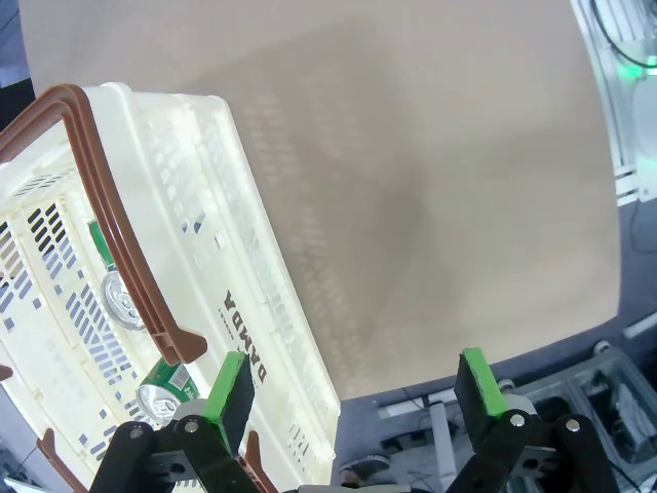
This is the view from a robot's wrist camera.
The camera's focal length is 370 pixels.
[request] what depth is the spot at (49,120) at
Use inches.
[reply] 5.4 in.
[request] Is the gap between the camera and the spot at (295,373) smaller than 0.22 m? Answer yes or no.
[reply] No.
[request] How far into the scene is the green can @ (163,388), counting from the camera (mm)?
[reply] 278 mm.
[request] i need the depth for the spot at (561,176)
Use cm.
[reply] 31.1 cm.
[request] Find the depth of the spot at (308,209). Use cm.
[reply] 35.0 cm.
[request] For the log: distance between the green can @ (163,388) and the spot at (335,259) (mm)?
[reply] 200 mm.
